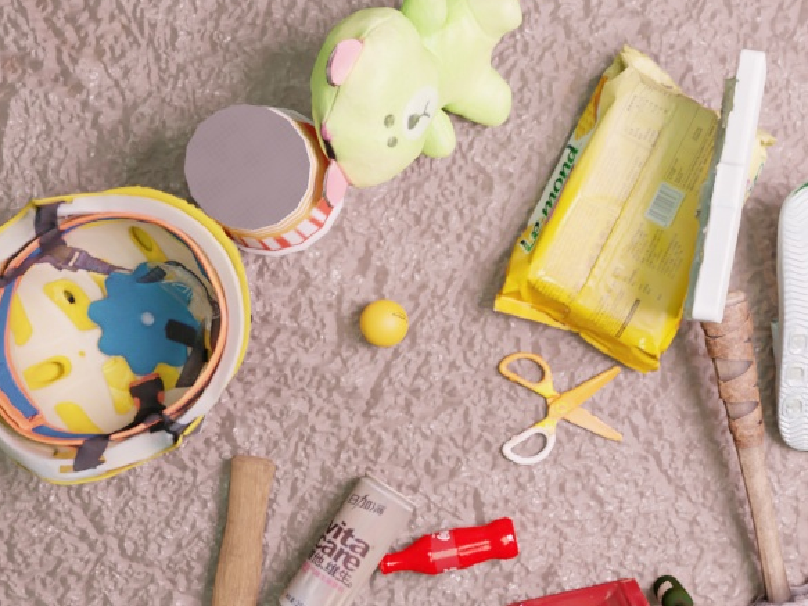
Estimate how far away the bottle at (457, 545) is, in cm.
109.3
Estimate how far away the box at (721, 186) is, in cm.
96.9
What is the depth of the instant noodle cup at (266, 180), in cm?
101.2
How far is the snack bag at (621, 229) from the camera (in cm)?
106.6
